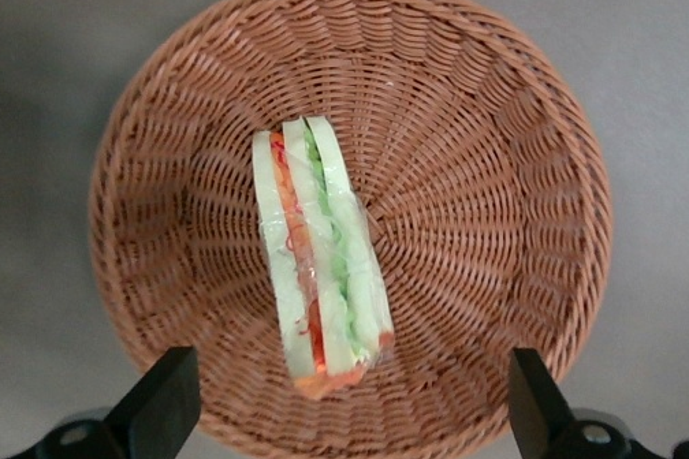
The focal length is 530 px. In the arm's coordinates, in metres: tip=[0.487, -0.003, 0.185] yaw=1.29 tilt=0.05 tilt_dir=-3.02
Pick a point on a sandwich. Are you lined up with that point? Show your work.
Sandwich: at (316, 262)
Going straight down, the gripper lands at: (375, 269)
Gap right in the image ≈ -0.028 m
Gap up in the image ≈ 0.004 m
Image right, in the arm's axes = (cos(yaw), sin(yaw)) = (cos(1.29), sin(1.29)) = (0.277, 0.961)
Image up, in the arm's axes = (-sin(yaw), cos(yaw)) = (-0.961, 0.277)
Move = gap right × image right + gap up × image up = -0.028 × (0.277, 0.961) + 0.004 × (-0.961, 0.277) = (-0.012, -0.026) m
New position = tip + move = (0.487, -0.003) + (-0.012, -0.026) = (0.475, -0.029) m
Length of the move = √((-0.012)² + (-0.026)²) = 0.029 m
Lined up (within 0.02 m)? 0.029 ≥ 0.02, so no
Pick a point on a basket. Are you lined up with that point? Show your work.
Basket: at (503, 126)
Going straight down, the gripper lands at: (375, 269)
Gap right in the image ≈ 0.076 m
Gap up in the image ≈ 0.069 m
Image right, in the arm's axes = (cos(yaw), sin(yaw)) = (cos(1.29), sin(1.29)) = (0.277, 0.961)
Image up, in the arm's axes = (-sin(yaw), cos(yaw)) = (-0.961, 0.277)
Move = gap right × image right + gap up × image up = 0.076 × (0.277, 0.961) + 0.069 × (-0.961, 0.277) = (-0.045, 0.092) m
New position = tip + move = (0.487, -0.003) + (-0.045, 0.092) = (0.442, 0.089) m
Length of the move = √((-0.045)² + 0.092²) = 0.102 m
Lined up (within 0.02 m)? 0.102 ≥ 0.02, so no
